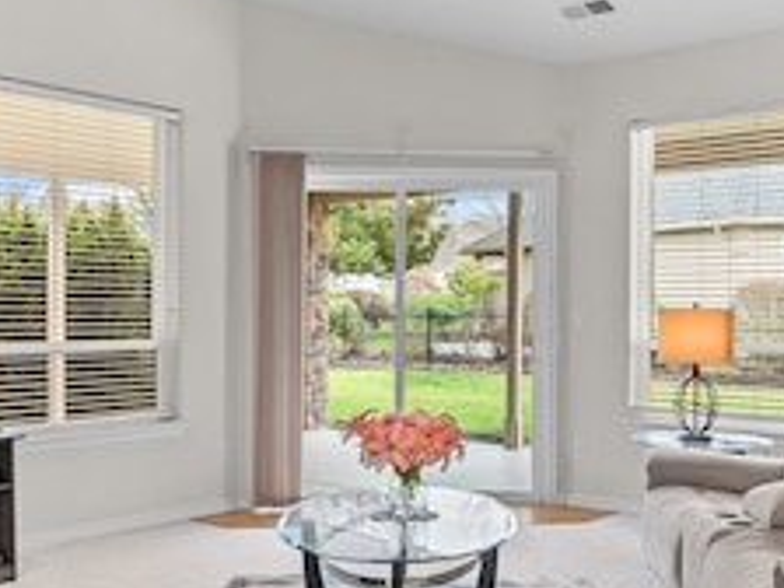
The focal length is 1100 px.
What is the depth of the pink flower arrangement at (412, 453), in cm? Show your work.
Edges: (346, 442), (464, 437)
Real size ~ 38.1 cm
Size in the image = sqrt((464 - 346)**2 + (442 - 437)**2) = 118 px
Distance = focal length * real size / size in the image = 1100 * 38.1 / 118 = 355.2 cm
